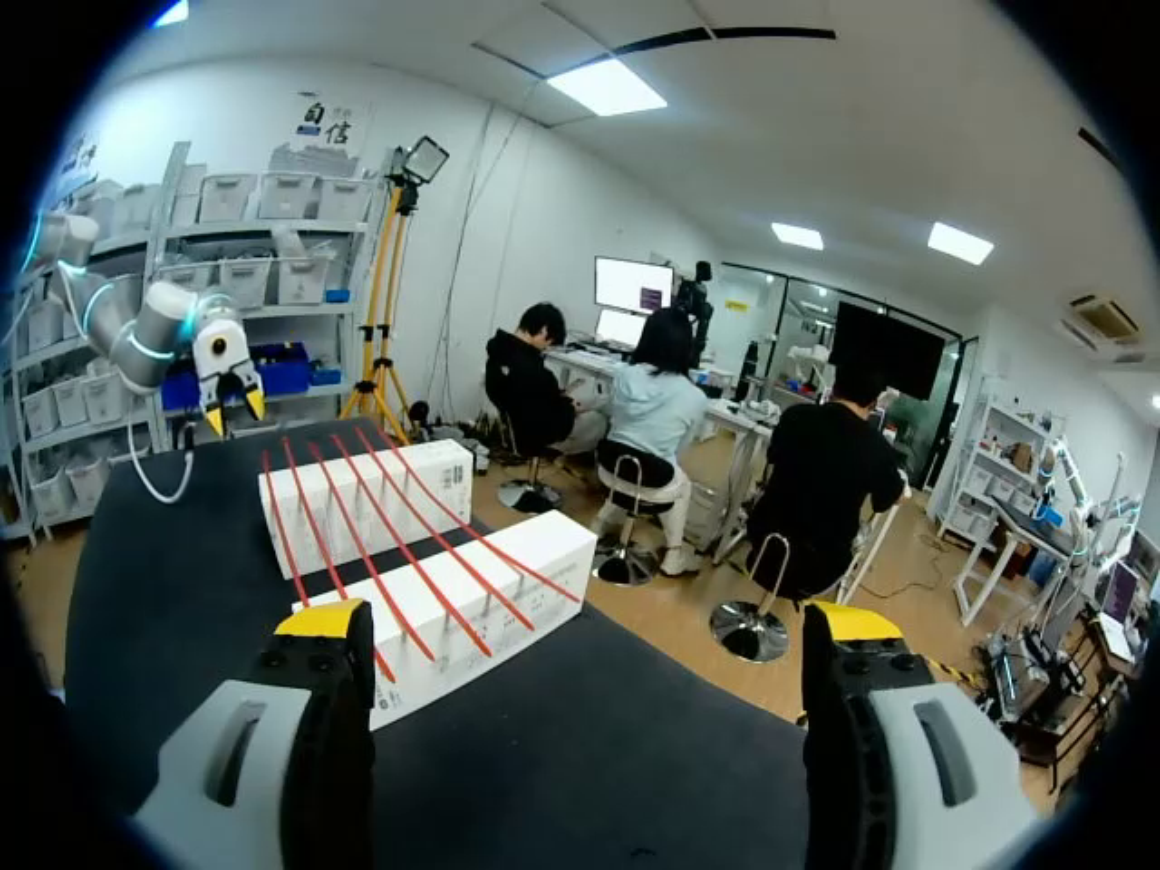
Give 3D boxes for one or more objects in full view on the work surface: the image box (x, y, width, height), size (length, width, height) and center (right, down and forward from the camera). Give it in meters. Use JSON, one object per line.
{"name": "white cardboard box", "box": [346, 511, 250, 219], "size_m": [0.242, 0.078, 0.110], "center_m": [-0.099, 0.160, 0.301]}

